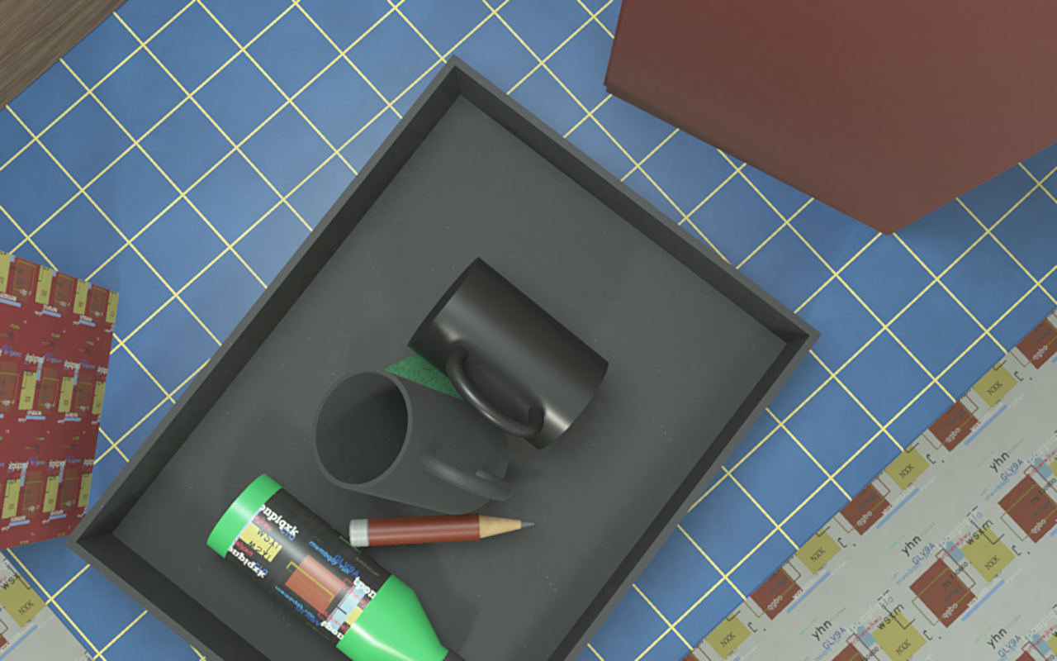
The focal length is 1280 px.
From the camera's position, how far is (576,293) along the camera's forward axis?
89.5cm

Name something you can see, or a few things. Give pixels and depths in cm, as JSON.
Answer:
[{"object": "marker", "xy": [429, 529], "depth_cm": 83.7}]

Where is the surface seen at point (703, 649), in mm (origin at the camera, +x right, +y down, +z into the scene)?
(223, 405, 1630)

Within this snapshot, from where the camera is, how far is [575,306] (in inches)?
35.21

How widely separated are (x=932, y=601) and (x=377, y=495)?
1.10 metres

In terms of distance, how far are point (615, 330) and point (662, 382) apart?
0.160ft

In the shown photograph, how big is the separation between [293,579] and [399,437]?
0.11 m

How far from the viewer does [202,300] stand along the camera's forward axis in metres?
0.90

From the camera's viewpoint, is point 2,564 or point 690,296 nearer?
point 690,296

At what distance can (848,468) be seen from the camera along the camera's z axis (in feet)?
2.92

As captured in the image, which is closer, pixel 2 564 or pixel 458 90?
pixel 458 90

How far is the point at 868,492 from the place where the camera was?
164.7 centimetres

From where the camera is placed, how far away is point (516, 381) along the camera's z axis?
0.79m

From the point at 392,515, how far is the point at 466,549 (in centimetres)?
5.6

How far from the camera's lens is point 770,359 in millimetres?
892

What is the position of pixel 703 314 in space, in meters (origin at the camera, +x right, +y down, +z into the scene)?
(0.122, -0.011, 0.894)

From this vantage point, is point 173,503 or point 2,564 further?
point 2,564

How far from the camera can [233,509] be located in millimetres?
823
